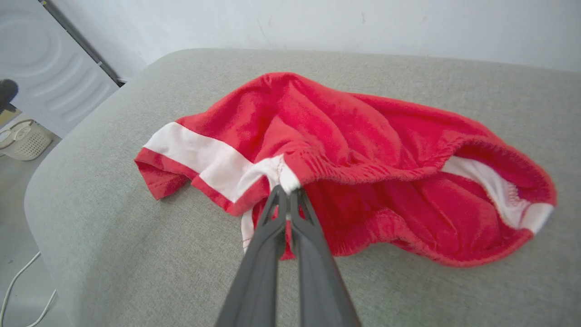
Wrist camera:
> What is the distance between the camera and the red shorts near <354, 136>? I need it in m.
0.166 meters.
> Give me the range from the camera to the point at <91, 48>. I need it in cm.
131.6 centimeters.
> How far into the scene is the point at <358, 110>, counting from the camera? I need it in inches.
6.7 inches.
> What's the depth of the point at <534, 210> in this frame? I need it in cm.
12.4 centimeters.
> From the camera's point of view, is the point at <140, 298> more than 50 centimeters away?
No.
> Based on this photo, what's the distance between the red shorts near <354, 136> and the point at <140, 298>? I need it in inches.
8.6 inches.
